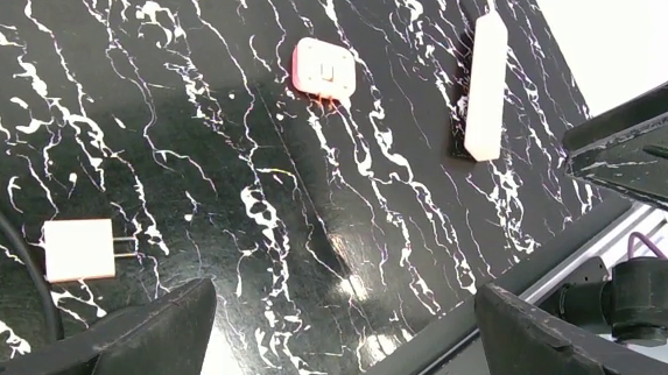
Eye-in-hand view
Q1. If you sort the plug at (78, 249) and the pink-edged white adapter at (325, 69) by negative x ascending, which is at index 0, the pink-edged white adapter at (325, 69) or the plug at (78, 249)?
A1. The pink-edged white adapter.

Q2. To widen the gap between the pink-edged white adapter at (325, 69) and the plug at (78, 249) by moving only the plug at (78, 249), should it be shoved right or left in the image?
A2. Left.

Q3. Applying a synthetic depth-of-field filter focused right near the lens, which would lose more detail, the plug at (78, 249) or the pink-edged white adapter at (325, 69)?
A3. The pink-edged white adapter.

